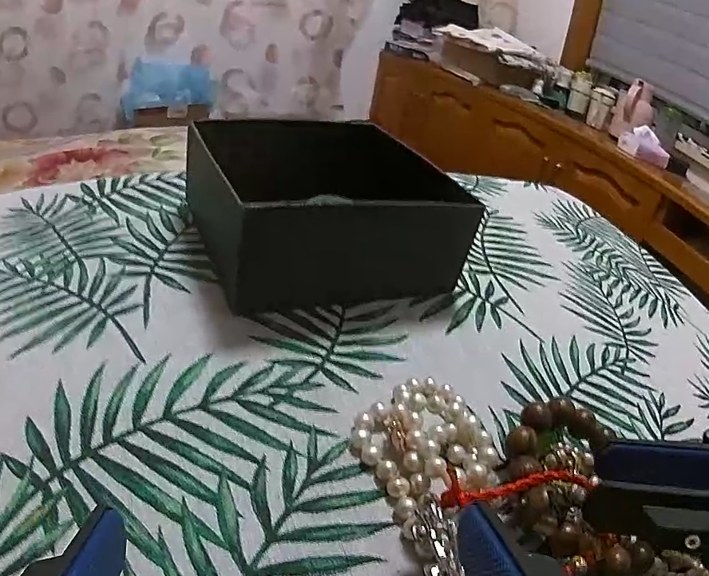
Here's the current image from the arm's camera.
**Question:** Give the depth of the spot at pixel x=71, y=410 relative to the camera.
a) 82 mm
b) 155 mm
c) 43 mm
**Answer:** b

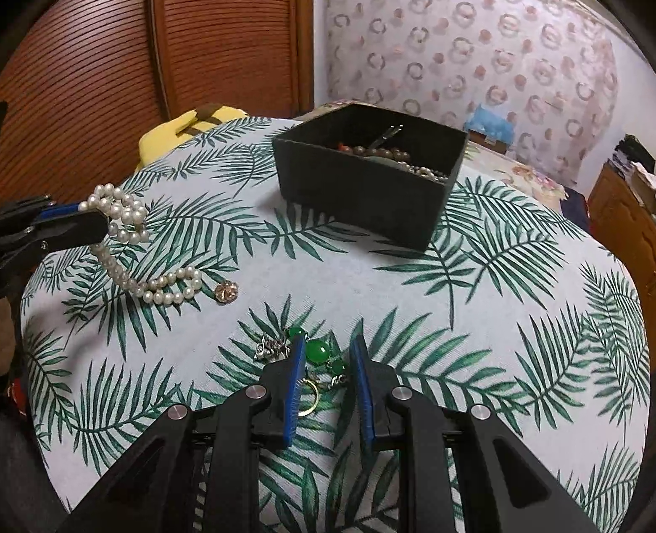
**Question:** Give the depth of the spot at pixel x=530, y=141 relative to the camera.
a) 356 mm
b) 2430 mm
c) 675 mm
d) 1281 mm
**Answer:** d

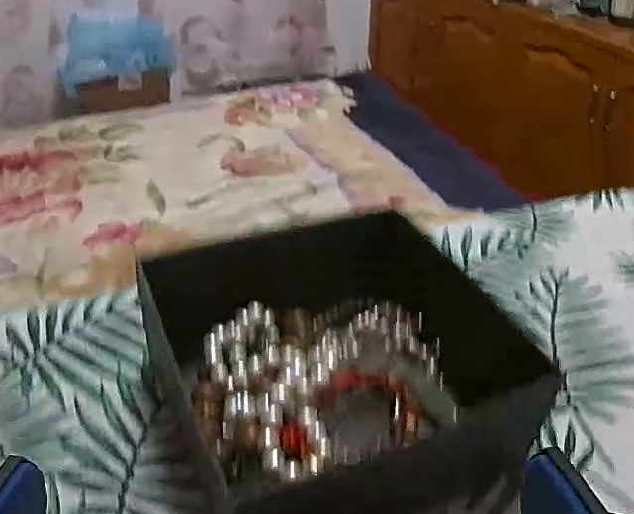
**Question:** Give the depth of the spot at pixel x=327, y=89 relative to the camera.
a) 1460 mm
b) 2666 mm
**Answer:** a

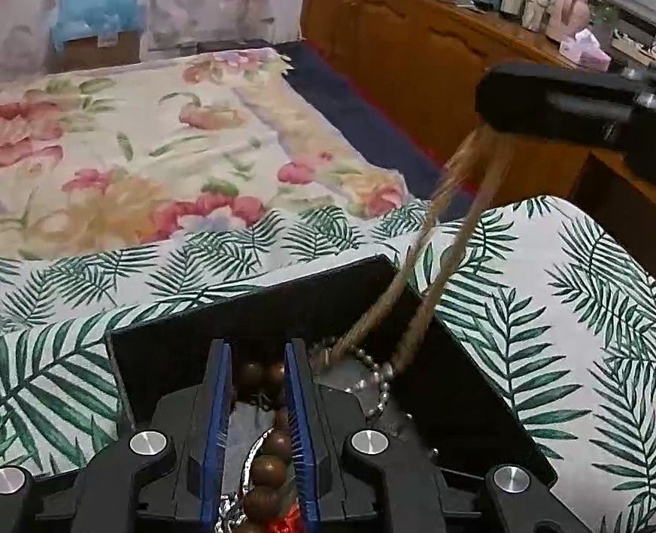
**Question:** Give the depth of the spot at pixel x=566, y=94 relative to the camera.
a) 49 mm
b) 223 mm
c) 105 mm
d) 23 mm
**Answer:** c

